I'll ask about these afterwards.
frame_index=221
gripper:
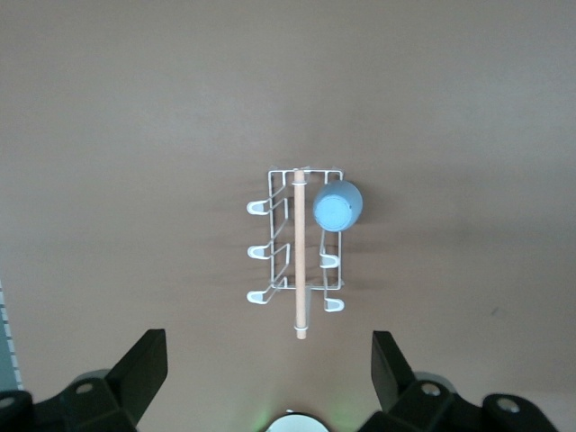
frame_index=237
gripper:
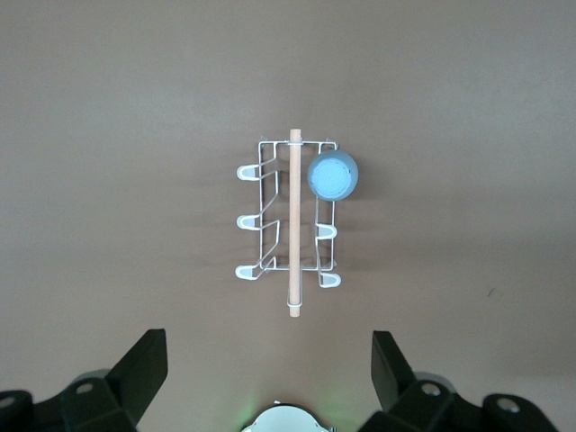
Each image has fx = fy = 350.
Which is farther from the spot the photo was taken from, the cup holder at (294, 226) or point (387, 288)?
Checking the cup holder at (294, 226) against point (387, 288), the farther from the camera turns out to be point (387, 288).

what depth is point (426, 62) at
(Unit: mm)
Point (426, 62) appears at a camera distance of 568 mm.

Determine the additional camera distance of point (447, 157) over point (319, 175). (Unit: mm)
Point (447, 157) is farther from the camera than point (319, 175) by 136 mm.

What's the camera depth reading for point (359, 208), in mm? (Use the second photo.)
Relative to the camera, point (359, 208) sits at a depth of 621 mm.

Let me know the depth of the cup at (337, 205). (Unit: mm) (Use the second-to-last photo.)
The camera's distance to the cup at (337, 205) comes out to 491 mm.

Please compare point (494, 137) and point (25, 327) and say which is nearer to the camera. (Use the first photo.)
Looking at point (494, 137) and point (25, 327), the camera sits closer to point (494, 137).

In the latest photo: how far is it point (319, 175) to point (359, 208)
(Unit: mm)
distance from point (319, 175) to point (359, 208) is roughly 185 mm

